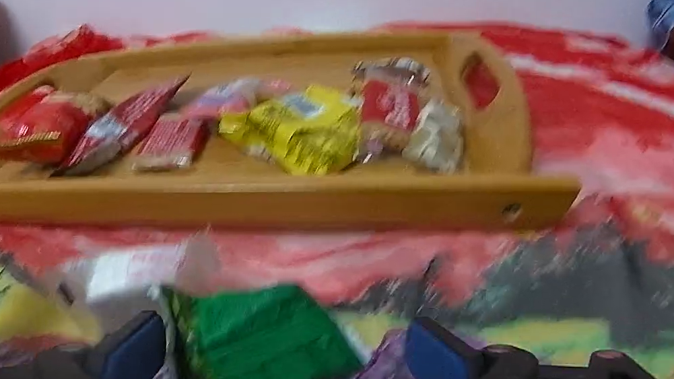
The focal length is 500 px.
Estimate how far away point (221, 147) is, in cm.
28.7
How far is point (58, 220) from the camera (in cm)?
24.8
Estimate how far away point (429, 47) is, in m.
0.41
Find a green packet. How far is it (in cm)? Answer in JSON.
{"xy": [266, 353], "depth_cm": 14.9}
